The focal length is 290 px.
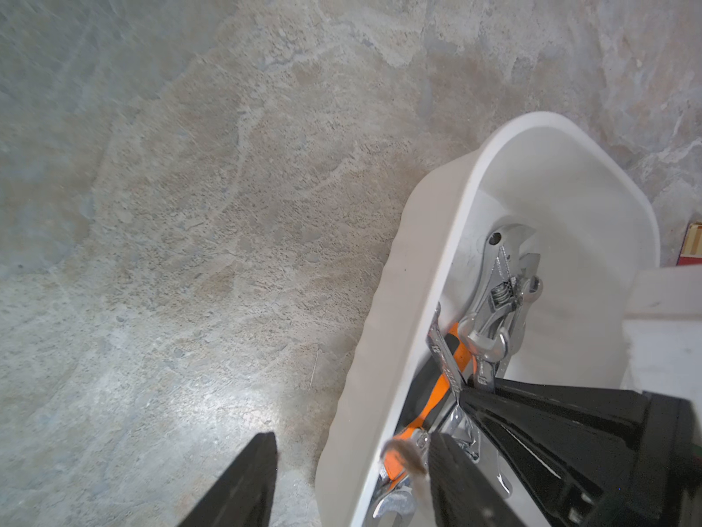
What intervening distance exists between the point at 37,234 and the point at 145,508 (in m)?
0.130

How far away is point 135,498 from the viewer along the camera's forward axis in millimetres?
142

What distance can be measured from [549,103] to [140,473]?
0.324m

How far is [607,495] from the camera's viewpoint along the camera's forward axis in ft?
0.365

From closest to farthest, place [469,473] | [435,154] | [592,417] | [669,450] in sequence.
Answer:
[469,473]
[669,450]
[592,417]
[435,154]

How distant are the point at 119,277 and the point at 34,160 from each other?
50 mm

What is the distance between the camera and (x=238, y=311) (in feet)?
0.493

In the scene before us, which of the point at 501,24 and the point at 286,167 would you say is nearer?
the point at 286,167

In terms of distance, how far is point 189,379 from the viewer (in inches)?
5.73

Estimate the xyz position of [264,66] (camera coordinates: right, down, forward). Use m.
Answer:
(-0.041, -0.086, 0.142)

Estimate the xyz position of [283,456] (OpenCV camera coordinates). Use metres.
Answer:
(-0.039, 0.105, 0.168)

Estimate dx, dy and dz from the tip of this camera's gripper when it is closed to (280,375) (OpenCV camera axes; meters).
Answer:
(-0.041, 0.004, 0.068)

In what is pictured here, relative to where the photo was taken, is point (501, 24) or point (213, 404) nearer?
point (213, 404)

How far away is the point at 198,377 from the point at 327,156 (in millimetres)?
124

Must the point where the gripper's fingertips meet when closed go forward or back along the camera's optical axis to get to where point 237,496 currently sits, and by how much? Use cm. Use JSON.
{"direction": "back", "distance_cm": 2.9}

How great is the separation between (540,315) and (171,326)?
241 mm

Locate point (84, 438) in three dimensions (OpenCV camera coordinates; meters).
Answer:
(-0.120, 0.074, 0.132)

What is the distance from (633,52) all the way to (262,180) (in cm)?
30.7

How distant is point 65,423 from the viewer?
0.422 feet

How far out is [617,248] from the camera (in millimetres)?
175

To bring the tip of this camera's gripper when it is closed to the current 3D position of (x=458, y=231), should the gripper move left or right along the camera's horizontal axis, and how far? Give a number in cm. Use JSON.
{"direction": "right", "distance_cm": 3.9}

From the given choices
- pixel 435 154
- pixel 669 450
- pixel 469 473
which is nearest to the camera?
pixel 469 473

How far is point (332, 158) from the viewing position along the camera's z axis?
0.159 m

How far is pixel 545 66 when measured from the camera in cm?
20.5

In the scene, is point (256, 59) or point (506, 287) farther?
point (506, 287)

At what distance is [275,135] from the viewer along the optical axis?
14.7cm

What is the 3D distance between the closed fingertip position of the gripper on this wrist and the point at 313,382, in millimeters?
80
